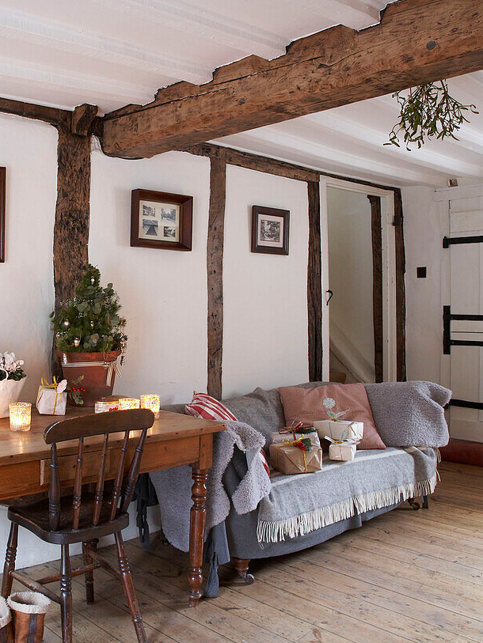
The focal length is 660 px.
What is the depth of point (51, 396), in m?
2.926
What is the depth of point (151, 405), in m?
3.000
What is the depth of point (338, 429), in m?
3.766
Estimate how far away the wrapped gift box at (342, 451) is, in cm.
359.6
